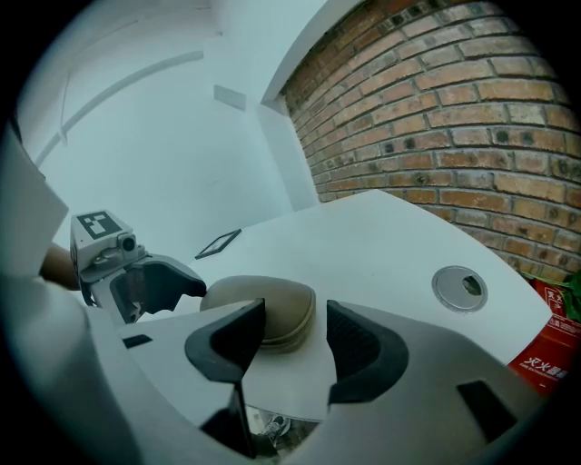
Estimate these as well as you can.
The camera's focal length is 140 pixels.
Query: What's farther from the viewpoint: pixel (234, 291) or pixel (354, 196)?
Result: That's pixel (354, 196).
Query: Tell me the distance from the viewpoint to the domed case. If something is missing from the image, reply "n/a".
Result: Somewhere near 0.122 m.
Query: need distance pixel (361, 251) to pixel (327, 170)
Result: Somewhere around 0.626 m.
